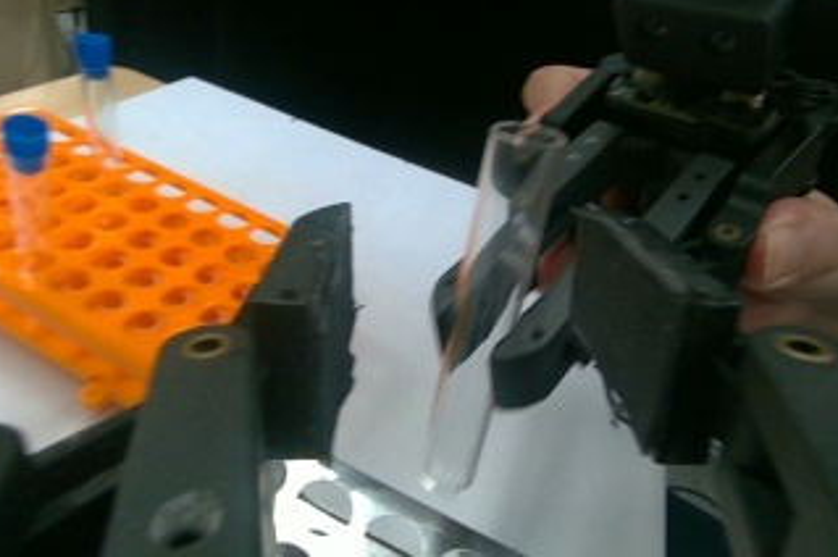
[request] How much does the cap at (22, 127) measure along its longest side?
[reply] It comes to about 2.2 cm.
